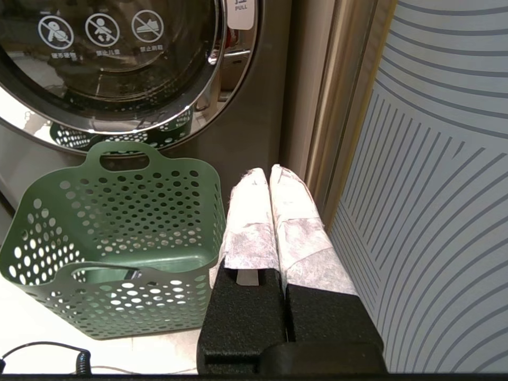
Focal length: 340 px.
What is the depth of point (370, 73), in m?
0.336
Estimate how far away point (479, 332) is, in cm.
26.0
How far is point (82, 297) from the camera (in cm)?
55.6
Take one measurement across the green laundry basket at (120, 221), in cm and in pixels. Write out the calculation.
Real size ≈ 40.6 cm
Opposite edges: (87, 335), (143, 143)
Apparent size = sqrt((143 - 87)^2 + (335 - 143)^2) = 200 px
